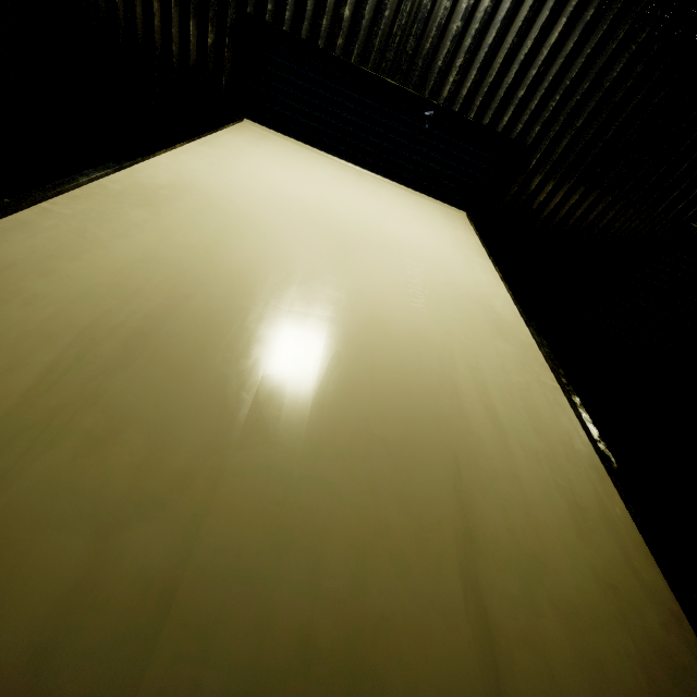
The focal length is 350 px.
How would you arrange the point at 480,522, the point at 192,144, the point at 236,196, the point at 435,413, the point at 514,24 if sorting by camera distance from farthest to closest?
the point at 514,24 > the point at 192,144 > the point at 236,196 > the point at 435,413 > the point at 480,522

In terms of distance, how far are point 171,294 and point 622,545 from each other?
1870 millimetres

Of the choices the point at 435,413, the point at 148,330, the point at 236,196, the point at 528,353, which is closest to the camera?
the point at 148,330

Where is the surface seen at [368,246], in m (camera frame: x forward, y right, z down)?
(2.35, 0.14, -0.69)

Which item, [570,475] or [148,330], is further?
[570,475]

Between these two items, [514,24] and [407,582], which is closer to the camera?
[407,582]

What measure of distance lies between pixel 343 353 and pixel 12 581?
1.08m

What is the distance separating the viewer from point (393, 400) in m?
1.35

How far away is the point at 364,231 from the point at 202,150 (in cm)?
134

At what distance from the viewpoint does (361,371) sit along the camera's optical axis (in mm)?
1399

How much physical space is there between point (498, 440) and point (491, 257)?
7.11ft

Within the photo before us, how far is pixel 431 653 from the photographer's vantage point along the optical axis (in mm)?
786

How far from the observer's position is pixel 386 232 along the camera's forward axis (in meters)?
2.67

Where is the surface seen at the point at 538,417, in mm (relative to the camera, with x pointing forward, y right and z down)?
(1599, 872, 317)

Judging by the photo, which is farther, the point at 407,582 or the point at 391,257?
the point at 391,257

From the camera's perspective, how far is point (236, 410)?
1.07 metres

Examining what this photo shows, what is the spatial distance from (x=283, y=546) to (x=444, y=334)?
1.33 m

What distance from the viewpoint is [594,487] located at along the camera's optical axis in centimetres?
138

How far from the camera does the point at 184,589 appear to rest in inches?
28.2

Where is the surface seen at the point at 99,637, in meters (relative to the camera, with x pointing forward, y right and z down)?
(0.63, -0.45, 0.52)

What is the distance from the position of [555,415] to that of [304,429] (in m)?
1.26

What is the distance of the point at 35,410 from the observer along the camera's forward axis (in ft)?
2.85

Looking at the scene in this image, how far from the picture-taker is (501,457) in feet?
4.34
